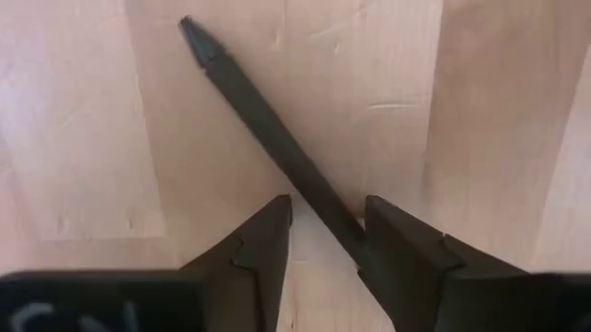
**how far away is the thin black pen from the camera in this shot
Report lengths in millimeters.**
85 millimeters

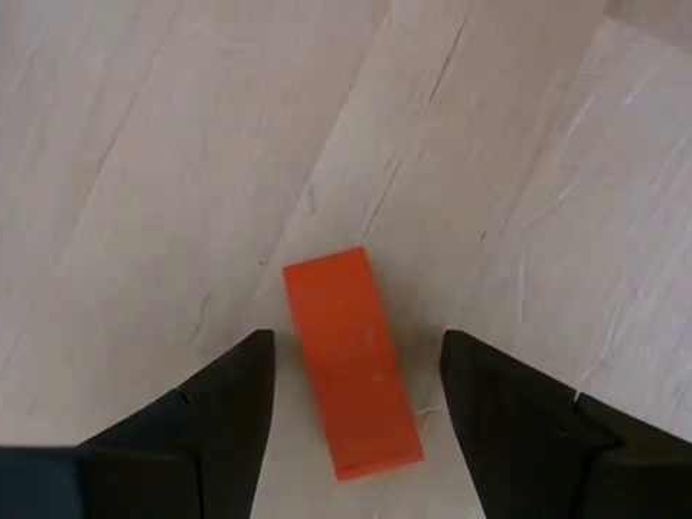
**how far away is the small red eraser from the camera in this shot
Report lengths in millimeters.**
99 millimeters

